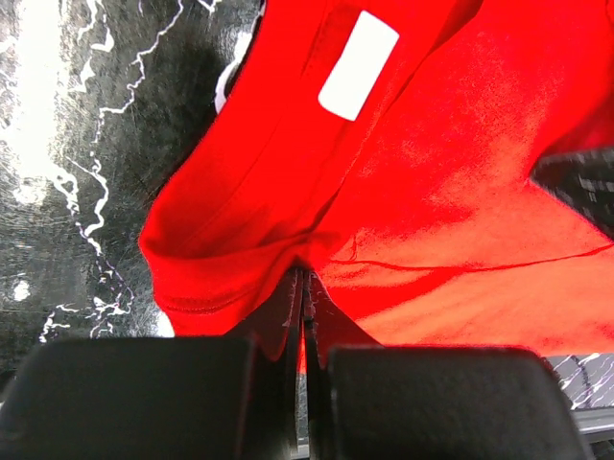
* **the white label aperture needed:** 1.3cm
